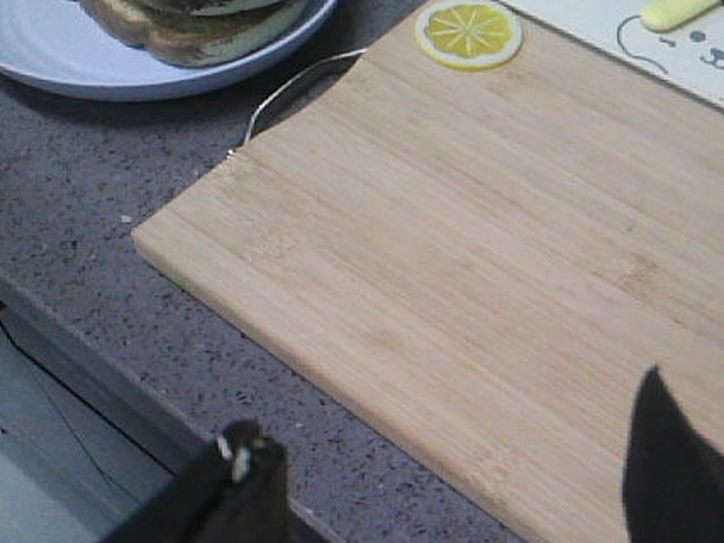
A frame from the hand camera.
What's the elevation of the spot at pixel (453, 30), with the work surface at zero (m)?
0.021
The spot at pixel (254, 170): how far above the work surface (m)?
0.017
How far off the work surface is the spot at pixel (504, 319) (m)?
0.016
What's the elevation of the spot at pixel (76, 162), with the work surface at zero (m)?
0.000
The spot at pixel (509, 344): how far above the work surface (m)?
0.016
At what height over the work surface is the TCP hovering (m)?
0.197
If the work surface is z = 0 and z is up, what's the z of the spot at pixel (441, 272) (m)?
0.017
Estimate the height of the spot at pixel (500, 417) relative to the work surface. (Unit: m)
0.016
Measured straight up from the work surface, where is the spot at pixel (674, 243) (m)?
0.017
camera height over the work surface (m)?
0.308
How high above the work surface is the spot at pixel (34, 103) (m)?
0.000
